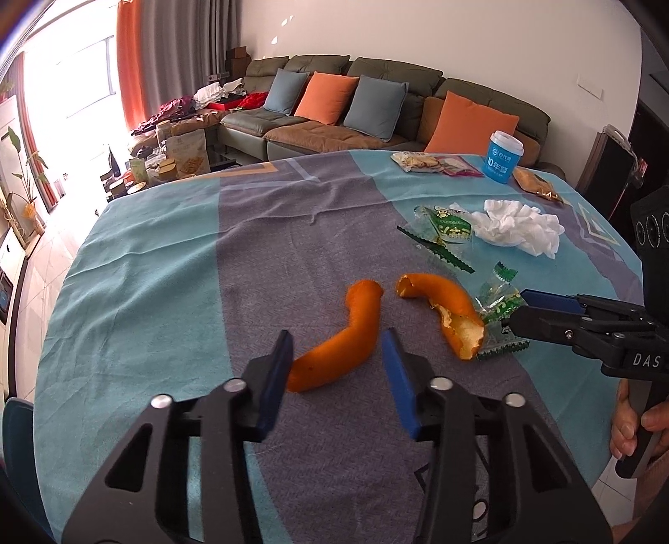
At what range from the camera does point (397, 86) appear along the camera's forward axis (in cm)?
114.2

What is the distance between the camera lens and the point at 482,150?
39.04 inches

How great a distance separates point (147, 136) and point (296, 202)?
2172mm

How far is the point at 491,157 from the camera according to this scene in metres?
0.329

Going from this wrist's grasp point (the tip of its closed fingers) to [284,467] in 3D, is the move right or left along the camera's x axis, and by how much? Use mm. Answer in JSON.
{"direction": "left", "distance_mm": 25}

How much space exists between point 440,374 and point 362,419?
0.052 metres

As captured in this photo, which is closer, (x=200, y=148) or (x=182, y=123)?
(x=200, y=148)

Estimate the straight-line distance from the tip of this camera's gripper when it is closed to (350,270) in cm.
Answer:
6.4

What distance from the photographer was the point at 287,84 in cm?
165.0

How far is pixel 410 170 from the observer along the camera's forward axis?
1.013 feet

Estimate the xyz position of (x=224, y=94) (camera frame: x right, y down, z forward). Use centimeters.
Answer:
(-119.4, -183.3, 203.4)

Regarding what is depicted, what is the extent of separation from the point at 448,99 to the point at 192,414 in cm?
151.8

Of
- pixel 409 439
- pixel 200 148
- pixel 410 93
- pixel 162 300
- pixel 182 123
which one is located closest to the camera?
pixel 409 439

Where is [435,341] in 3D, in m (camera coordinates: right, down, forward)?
(0.060, 0.044, 0.147)

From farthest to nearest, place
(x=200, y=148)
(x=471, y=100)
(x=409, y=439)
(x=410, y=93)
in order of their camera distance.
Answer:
(x=410, y=93) → (x=471, y=100) → (x=200, y=148) → (x=409, y=439)

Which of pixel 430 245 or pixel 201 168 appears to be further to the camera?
pixel 201 168

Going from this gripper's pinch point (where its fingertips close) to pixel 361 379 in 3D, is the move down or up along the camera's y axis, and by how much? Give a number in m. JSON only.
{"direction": "down", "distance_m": 0.024}

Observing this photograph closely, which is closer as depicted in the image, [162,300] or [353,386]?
[353,386]

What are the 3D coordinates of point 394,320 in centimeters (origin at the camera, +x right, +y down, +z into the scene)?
(3.5, 3.1, 15.7)

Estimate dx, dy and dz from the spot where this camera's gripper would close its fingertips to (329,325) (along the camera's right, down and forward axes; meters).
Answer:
(-0.005, -0.002, 0.020)

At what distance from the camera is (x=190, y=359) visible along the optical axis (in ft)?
0.409

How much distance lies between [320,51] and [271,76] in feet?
1.768

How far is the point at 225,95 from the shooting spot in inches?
80.37

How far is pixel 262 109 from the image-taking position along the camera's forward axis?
1818mm

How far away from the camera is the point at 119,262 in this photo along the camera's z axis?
16.5 centimetres

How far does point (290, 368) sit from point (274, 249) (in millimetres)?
109

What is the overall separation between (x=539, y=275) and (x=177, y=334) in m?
0.306
